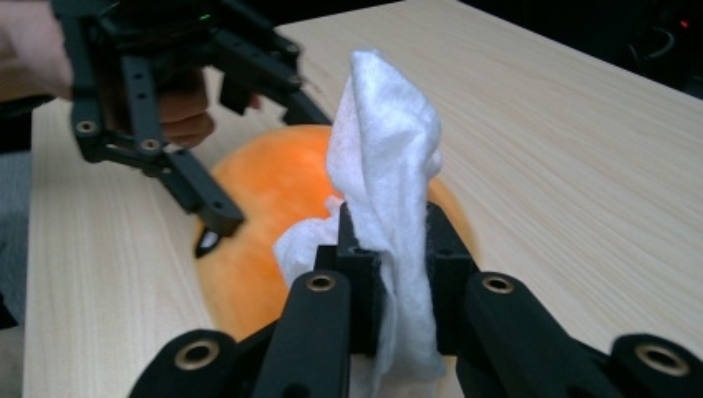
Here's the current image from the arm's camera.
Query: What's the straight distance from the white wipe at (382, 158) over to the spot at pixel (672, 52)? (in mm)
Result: ~1877 mm
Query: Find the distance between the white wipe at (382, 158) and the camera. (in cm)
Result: Close to 8.3 cm.
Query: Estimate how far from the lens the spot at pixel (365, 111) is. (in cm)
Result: Maybe 8.4 cm.
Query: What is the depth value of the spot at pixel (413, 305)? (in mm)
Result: Roughly 75 mm.
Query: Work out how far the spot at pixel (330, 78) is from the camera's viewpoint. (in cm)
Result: 40.6 cm.
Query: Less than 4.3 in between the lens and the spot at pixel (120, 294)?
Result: No.
